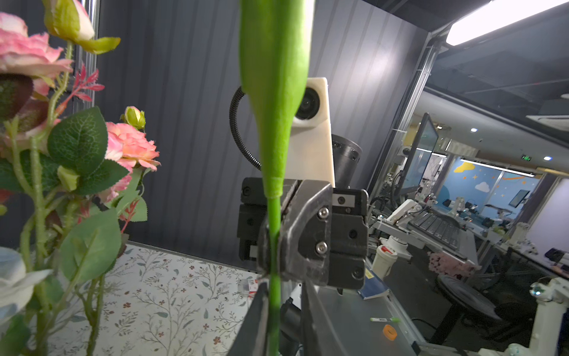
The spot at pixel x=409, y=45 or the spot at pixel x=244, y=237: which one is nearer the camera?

The spot at pixel x=244, y=237, by the look of it.

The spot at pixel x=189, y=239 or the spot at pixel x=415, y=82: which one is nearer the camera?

The spot at pixel x=415, y=82, by the look of it.

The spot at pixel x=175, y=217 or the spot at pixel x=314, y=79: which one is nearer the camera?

The spot at pixel x=314, y=79, by the look of it.

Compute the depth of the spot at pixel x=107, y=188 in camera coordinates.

The spot at pixel x=107, y=188 sits about 0.156 m away.

